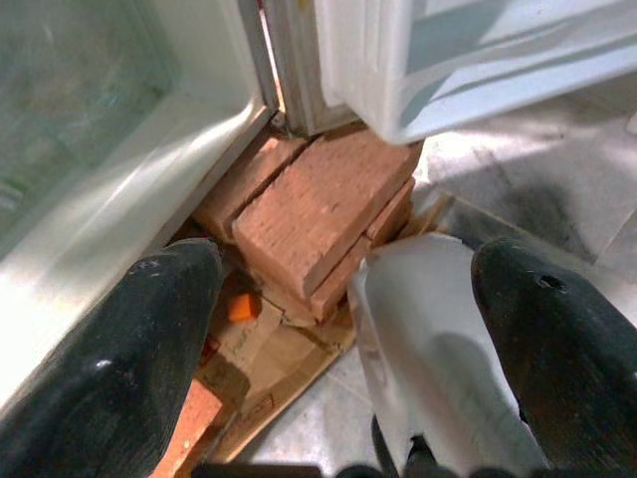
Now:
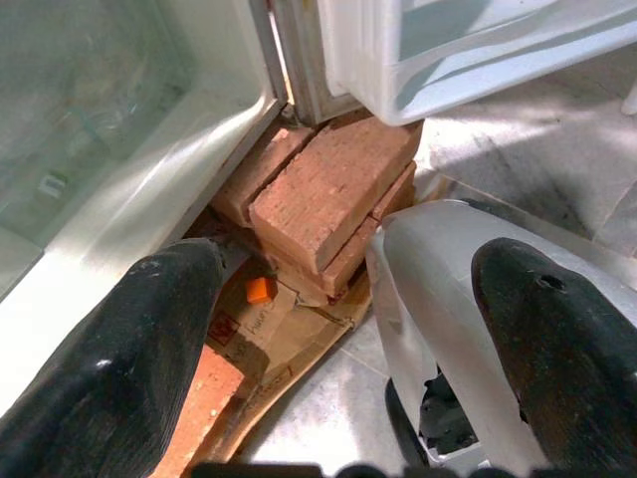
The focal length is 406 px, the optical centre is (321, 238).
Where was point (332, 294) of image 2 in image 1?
[320, 318]
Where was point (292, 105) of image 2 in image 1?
[283, 113]
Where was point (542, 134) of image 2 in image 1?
[545, 150]
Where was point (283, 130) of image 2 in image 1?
[272, 140]
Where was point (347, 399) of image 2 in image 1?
[333, 429]
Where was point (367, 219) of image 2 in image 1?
[361, 239]
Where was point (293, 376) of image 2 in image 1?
[275, 407]
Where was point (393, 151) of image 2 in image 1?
[392, 168]
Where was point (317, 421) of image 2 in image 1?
[299, 453]
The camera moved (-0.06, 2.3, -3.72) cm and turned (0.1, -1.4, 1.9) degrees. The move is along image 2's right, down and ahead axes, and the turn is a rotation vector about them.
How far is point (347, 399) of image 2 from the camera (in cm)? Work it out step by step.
In image 1: (333, 429)
Lens distortion: small
Corrected for the turn = (333, 429) rotated by (-0.1, 1.4, -1.9) degrees = (349, 429)
Parallax in y = 429 - 399 = 30 px
Pixels from centre = 429 - 238 = 191 px
Depth = (focal length * move down - pixels from centre * move ahead) / parallax = (406 * 2.3 - 191 * (-3.72)) / 30 = (933.8 - (-710.52)) / 30 = 1644.32 / 30 = 54.8 cm
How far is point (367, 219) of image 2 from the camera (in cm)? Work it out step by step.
In image 1: (361, 239)
Lens distortion: small
Corrected for the turn = (361, 239) rotated by (-0.1, 1.4, -1.9) degrees = (371, 238)
Parallax in y = 238 - 219 = 19 px
Pixels from centre = 238 - 238 = 0 px
Depth = (focal length * move down - pixels from centre * move ahead) / parallax = (406 * 2.3 - 0 * (-3.72)) / 19 = (933.8 - 0) / 19 = 933.8 / 19 = 49.1 cm
